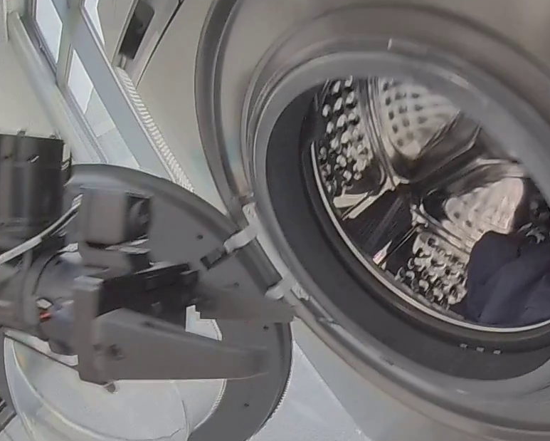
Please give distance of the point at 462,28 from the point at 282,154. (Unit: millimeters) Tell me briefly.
Just about 215 millimeters.
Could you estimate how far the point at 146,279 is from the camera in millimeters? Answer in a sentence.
It's about 218 millimeters away.
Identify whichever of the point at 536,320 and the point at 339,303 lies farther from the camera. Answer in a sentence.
It would be the point at 339,303.
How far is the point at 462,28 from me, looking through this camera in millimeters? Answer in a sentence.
The point at 462,28 sits about 148 millimeters away.
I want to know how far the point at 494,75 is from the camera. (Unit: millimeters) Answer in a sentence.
It's 146 millimeters away.
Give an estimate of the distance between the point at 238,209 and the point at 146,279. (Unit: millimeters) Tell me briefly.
Straight line: 228 millimeters.
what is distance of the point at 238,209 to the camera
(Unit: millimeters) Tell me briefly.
Roughly 439 millimeters.
